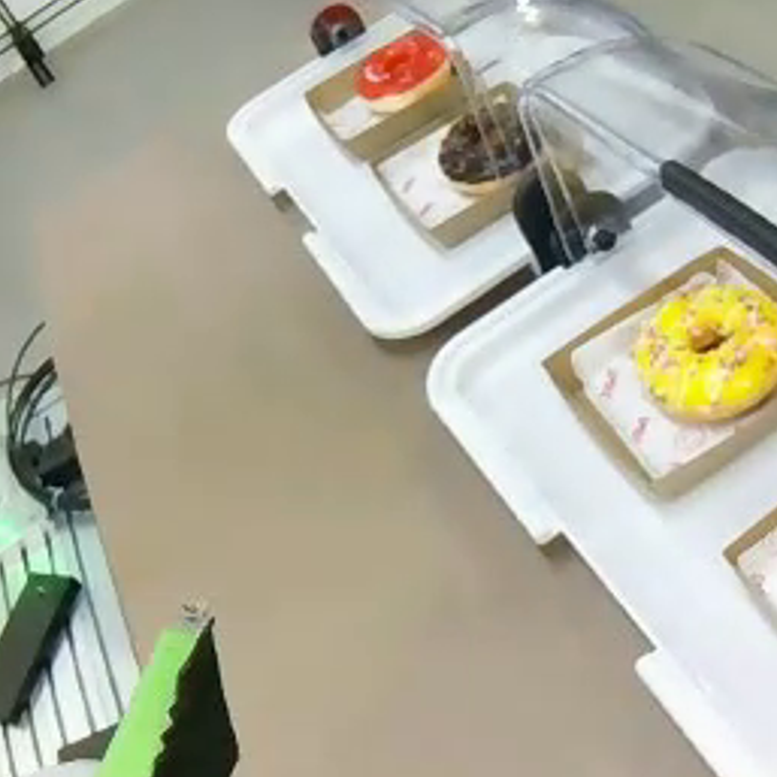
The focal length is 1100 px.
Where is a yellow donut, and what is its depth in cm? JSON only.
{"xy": [715, 349], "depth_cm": 63.9}
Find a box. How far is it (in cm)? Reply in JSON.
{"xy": [699, 448], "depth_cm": 62.6}
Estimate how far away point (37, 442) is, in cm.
106.8
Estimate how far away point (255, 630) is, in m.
0.672
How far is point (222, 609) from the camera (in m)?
0.694
